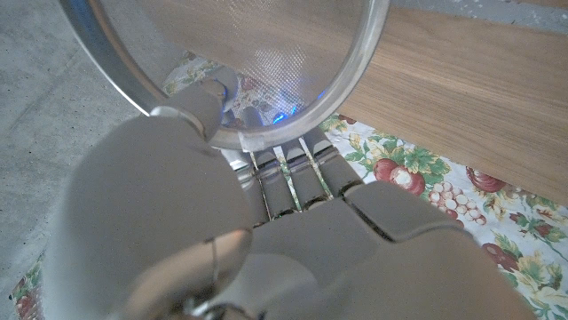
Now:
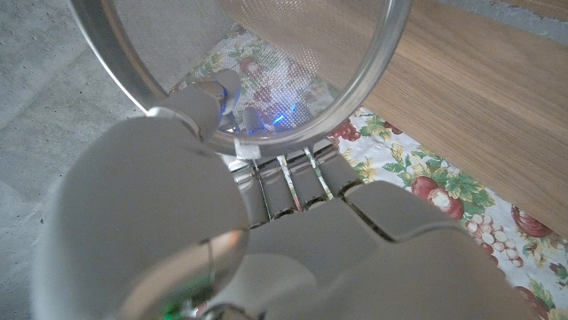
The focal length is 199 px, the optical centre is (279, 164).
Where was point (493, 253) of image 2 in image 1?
[457, 217]
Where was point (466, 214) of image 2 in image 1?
[427, 186]
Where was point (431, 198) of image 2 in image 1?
[393, 178]
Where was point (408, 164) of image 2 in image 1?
[367, 150]
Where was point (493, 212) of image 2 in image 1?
[451, 178]
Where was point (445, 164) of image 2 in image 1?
[400, 142]
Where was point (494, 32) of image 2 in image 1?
[394, 14]
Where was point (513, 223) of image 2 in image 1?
[470, 184]
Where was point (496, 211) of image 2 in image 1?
[453, 176]
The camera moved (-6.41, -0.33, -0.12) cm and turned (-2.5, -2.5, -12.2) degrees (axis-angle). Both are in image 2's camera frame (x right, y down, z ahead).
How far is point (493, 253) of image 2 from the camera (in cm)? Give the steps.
In image 1: (457, 217)
Lens distortion: small, but non-square pixels can throw off triangulation
Depth by eye ~ 35.6 cm
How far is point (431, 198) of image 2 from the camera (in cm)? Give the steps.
In image 1: (393, 178)
Lens distortion: small
Corrected for the turn = (393, 178) rotated by (2.5, 2.5, 12.2) degrees = (399, 195)
Shift in x = 399 - 431 = -32 px
Pixels from centre = 399 - 279 = 120 px
Depth = (focal length * move right - pixels from centre * move ahead) / shift = (199 * (-6.41) - 120 * (-0.12)) / (-32) = (-1275.59 - (-14.4)) / (-32) = -1261.19 / (-32) = 39.4 cm
